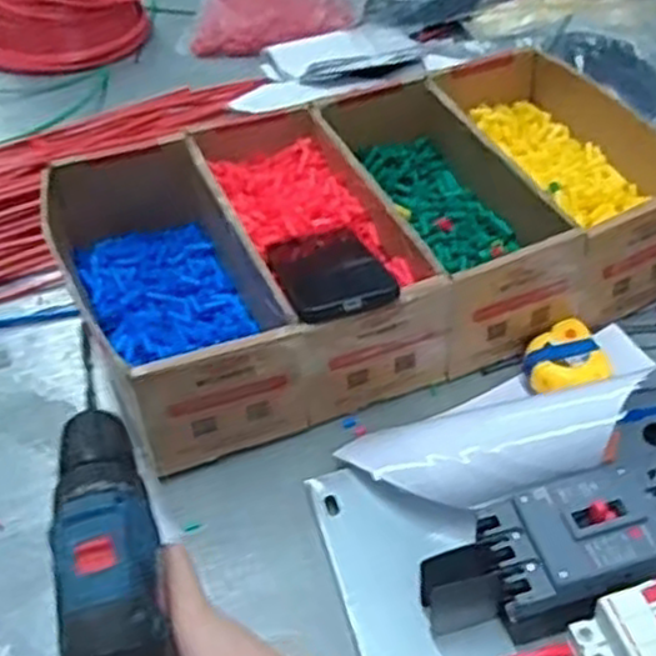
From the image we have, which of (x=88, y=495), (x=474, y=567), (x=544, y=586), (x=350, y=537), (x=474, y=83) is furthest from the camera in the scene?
(x=474, y=83)

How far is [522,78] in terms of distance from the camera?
0.958 metres

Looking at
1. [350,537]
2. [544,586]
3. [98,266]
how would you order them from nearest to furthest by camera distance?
1. [544,586]
2. [350,537]
3. [98,266]

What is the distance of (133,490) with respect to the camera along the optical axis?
16.89 inches

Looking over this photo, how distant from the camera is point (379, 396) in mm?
727

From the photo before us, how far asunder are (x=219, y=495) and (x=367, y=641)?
0.588 ft

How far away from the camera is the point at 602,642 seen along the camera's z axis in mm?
490

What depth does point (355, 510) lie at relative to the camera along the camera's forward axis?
2.090 ft

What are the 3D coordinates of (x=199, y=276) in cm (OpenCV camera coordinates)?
(-11.9, -4.6, 83.7)

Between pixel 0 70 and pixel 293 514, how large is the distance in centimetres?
86.6

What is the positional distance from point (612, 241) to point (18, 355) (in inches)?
21.17

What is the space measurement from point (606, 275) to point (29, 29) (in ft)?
2.928

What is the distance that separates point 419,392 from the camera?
0.753m

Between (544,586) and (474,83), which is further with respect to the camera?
(474,83)

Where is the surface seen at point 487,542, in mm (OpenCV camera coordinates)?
(104, 140, 552)

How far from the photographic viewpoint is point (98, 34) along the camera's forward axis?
4.219 feet

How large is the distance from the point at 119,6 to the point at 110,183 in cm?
56.7

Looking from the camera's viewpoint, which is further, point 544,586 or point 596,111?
point 596,111

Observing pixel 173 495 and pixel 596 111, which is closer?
pixel 173 495

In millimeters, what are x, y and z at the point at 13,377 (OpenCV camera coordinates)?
(-281, 47, 802)

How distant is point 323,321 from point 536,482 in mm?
200

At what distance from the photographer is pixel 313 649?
1.871 ft

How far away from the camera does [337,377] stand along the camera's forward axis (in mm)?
701
